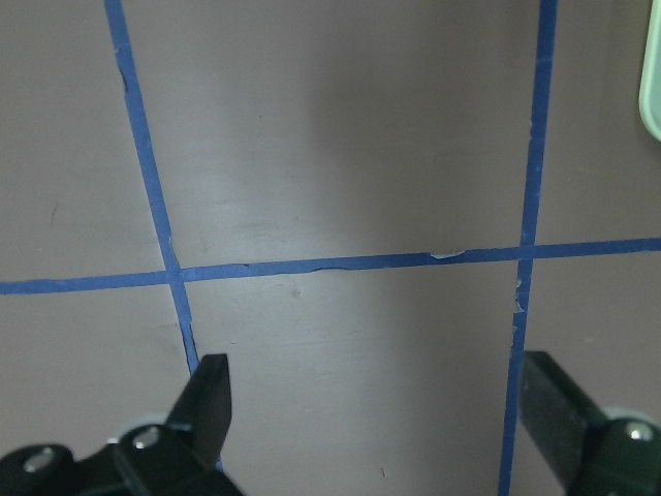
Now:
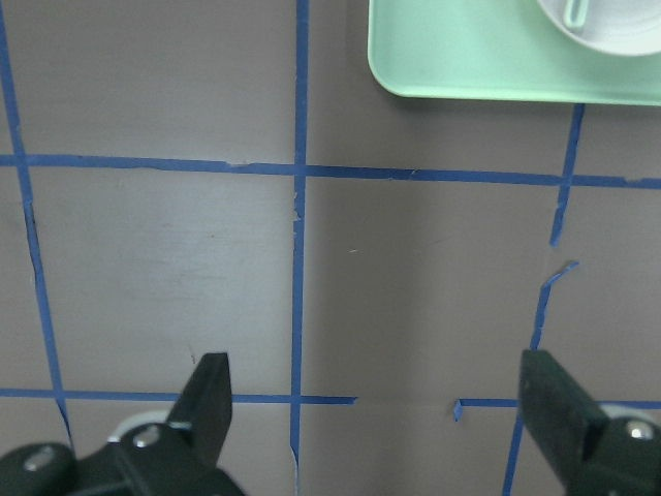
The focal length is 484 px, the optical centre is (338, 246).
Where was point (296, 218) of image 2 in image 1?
[518, 310]
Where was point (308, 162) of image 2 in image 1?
[538, 242]
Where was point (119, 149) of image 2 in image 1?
[294, 251]
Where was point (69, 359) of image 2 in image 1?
[241, 481]
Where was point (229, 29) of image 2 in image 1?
[440, 85]
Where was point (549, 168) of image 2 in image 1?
out of view
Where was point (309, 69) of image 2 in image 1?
[547, 126]
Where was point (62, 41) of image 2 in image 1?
[218, 127]
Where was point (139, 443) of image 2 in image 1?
on the gripper
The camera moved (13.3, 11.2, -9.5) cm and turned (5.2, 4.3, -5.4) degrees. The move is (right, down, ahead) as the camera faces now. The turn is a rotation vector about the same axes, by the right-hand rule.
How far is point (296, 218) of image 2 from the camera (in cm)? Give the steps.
Same point in image 1: (518, 310)
Lens distortion: small
Corrected for the turn = (518, 310) rotated by (-5.2, -4.3, 5.4) degrees = (472, 368)
Disparity in x = 472 − 296 = 176 px
Pixels from centre = 472 − 338 = 134 px
Depth = (focal length × move right − pixels from centre × move ahead) ÷ disparity = (484 × 13.3 − 134 × (-9.5)) ÷ 176 = (6437.2 − (-1273)) ÷ 176 = 7710.2 ÷ 176 = 43.8 cm
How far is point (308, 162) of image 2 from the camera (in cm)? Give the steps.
Same point in image 1: (538, 242)
Lens distortion: small
Corrected for the turn = (538, 242) rotated by (-5.2, -4.3, 5.4) degrees = (495, 302)
Disparity in x = 495 − 308 = 187 px
Pixels from centre = 495 − 338 = 157 px
Depth = (focal length × move right − pixels from centre × move ahead) ÷ disparity = (484 × 13.3 − 157 × (-9.5)) ÷ 187 = (6437.2 − (-1491.5)) ÷ 187 = 7928.7 ÷ 187 = 42.4 cm
